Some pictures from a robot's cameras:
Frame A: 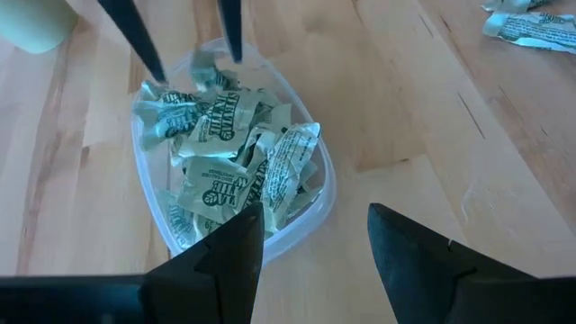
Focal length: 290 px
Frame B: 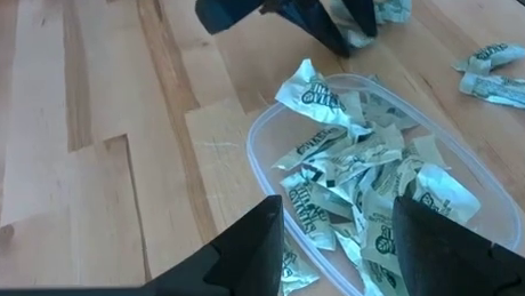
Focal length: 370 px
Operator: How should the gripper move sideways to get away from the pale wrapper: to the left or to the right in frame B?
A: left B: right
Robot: A
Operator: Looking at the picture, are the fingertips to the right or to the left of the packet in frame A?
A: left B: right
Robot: B
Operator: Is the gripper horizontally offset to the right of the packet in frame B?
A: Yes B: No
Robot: B
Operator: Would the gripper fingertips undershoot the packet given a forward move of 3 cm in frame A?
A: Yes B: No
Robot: A
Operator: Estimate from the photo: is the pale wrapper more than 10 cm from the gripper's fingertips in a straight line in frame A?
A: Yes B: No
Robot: B
